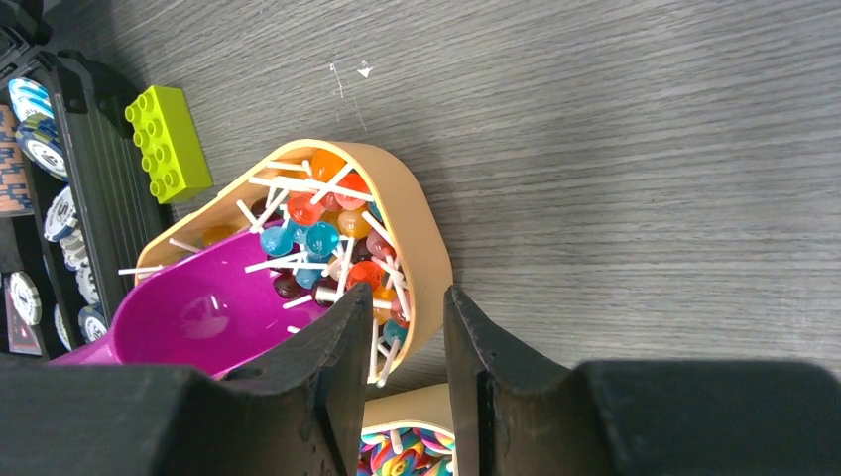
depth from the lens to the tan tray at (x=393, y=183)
163 mm
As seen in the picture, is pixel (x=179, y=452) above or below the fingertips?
below
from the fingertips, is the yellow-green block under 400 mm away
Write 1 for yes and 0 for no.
1
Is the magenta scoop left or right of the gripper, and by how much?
left 101 mm
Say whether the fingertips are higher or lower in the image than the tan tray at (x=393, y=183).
lower
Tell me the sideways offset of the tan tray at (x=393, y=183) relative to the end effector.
left 5 mm
